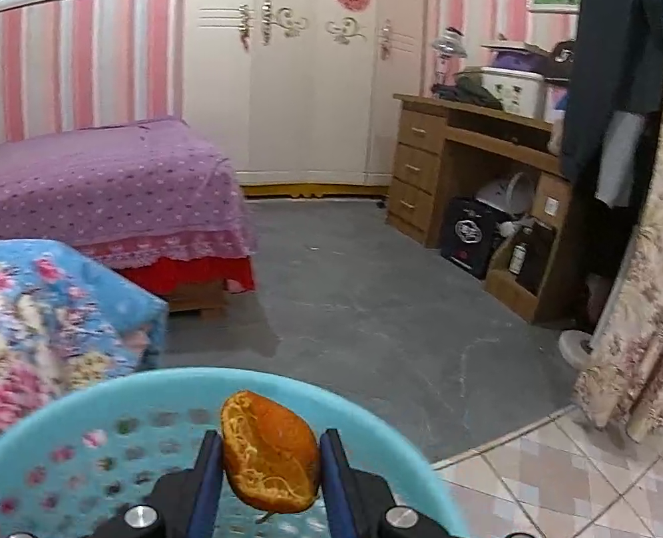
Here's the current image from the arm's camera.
### Could you tell me how far apart the point at (313,189) and the point at (588,324) really are?
(A) 1.8m
(B) 1.1m
(A) 1.8m

### Give me the depth of the point at (401,242).
(A) 0.6m
(B) 2.1m
(C) 4.0m
(D) 1.1m
(B) 2.1m

### What's the spatial distance between the point at (152,217) and the point at (532,333)?
(A) 2.1m
(B) 1.3m
(C) 3.2m
(B) 1.3m

### Depth reading at the point at (532,333)?
(A) 0.7m
(B) 1.4m
(C) 1.0m
(B) 1.4m

### What's the camera's distance to the point at (152,217)?
(A) 0.9m
(B) 0.5m
(A) 0.9m

### Give me the range from the camera to the point at (588,324).
(A) 0.3m
(B) 0.1m
(C) 0.7m
(D) 1.4m
(D) 1.4m

### Which is at less depth: the point at (198,521) or the point at (270,201)?
(A) the point at (270,201)
(B) the point at (198,521)
(B) the point at (198,521)

